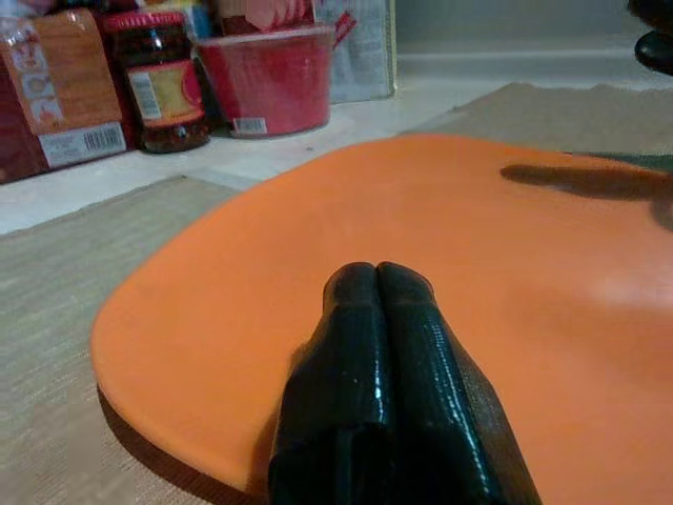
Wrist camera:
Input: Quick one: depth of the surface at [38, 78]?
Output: roughly 32.8 centimetres
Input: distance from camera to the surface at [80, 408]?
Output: roughly 12.1 centimetres
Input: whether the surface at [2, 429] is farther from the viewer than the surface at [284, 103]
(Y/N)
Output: N
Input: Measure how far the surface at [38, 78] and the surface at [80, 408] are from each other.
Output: roughly 31.8 centimetres
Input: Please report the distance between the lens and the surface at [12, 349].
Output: roughly 14.8 centimetres
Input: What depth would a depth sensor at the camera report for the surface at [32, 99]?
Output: roughly 33.0 centimetres
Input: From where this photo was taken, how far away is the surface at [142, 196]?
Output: roughly 28.1 centimetres
